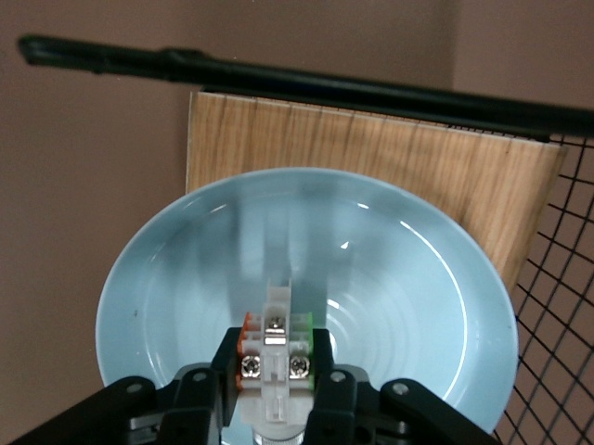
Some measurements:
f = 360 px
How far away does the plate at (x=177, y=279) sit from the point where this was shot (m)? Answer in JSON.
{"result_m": 0.164}
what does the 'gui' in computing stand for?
graphical user interface
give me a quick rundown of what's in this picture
a black robot gripper with pale, see-through fingertips is reaching over a shiny light blue round dish. behind the dish there's a wood-grain board, with a long black bar running across above it. the background is a plain brown surface, with black wire mesh on the right.
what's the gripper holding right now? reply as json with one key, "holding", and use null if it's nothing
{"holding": null}
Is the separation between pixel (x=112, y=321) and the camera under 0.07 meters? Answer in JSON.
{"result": false}
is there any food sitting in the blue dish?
no, it's empty
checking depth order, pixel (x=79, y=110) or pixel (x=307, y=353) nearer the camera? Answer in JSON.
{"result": "pixel (x=307, y=353)"}
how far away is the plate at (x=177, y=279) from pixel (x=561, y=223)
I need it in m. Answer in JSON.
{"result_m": 0.318}
